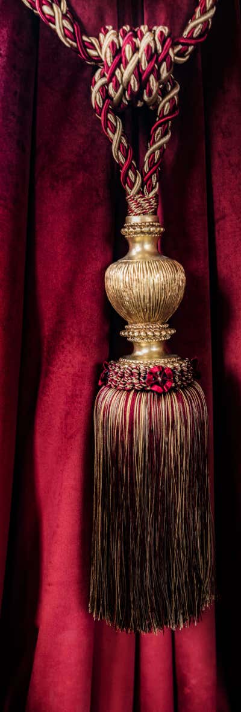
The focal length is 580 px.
Work out how far the gold tassel located at 149,458 is from the ribbed gold dome located at 145,284. Answer: approximately 119 mm
Of the two, the surface at 60,192 and the gold tassel located at 149,458, which is closest to the camera? Answer: the gold tassel located at 149,458
Is the looped cord located at 135,63 less than 200 mm away from where the picture was taken? (yes/no) Answer: no
What's the depth of the surface at 175,9 in this frame? Answer: approximately 453 mm
how far is it the surface at 162,61 to the looped cord located at 135,63 Answer: approximately 20 mm
Give the depth of the ribbed gold dome located at 145,284 relative to the camera. Answer: approximately 389 mm
How far is the surface at 153,392 from where the picture was taken? Answer: approximately 401 mm
